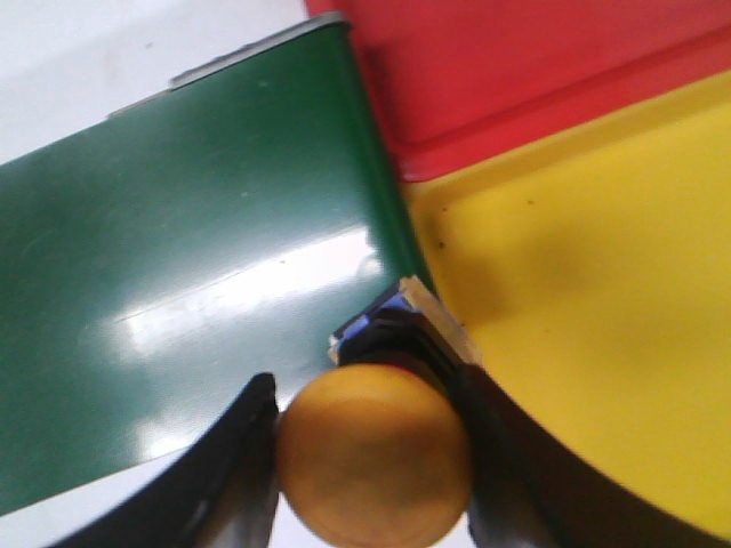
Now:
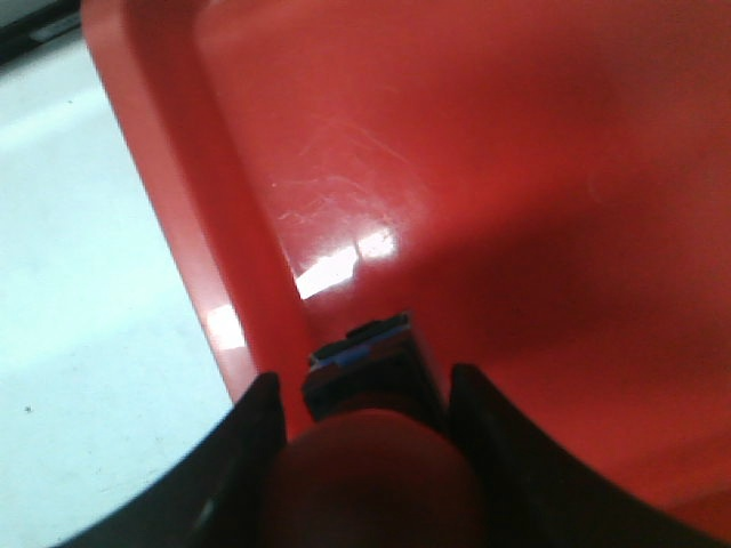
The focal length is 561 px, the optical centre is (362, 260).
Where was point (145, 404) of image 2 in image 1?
[223, 41]
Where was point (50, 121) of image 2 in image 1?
out of view
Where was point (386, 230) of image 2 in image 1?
out of view
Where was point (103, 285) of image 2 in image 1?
out of view
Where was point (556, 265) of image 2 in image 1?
out of view
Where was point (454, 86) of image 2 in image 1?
out of view
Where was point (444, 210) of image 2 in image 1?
out of view
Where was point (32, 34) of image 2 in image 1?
out of view
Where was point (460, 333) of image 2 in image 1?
out of view
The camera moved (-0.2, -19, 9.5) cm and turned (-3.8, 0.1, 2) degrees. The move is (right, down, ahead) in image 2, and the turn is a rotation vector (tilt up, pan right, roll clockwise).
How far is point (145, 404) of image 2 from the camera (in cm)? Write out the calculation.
In image 1: (223, 41)
Lens distortion: small
Without the rotation = (223, 41) rotated by (3.8, -0.1, -2) degrees = (210, 2)
Shift in y = 2 - 404 = -402 px
Pixels from centre = 2 - 260 = -258 px
Depth = (focal length × move down - pixels from centre × move ahead) / shift = (561 × (-19) - (-258) × 9.5) / (-402) = (-10659 - (-2451)) / (-402) = -8208 / (-402) = 20.4 cm
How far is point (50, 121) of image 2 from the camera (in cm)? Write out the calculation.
In image 1: out of view, so can't triangulate
Depth ≈ 20.4 cm
